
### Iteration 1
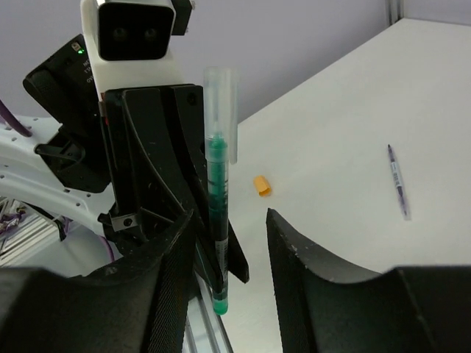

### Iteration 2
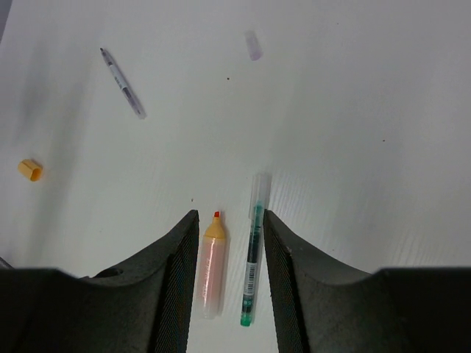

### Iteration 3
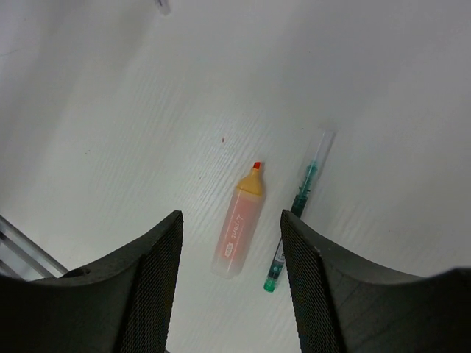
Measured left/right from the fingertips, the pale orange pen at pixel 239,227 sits 7 mm to the right.
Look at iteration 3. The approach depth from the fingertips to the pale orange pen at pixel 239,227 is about 44 mm.
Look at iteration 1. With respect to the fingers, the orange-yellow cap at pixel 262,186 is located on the right.
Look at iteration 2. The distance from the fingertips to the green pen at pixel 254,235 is 128 mm.
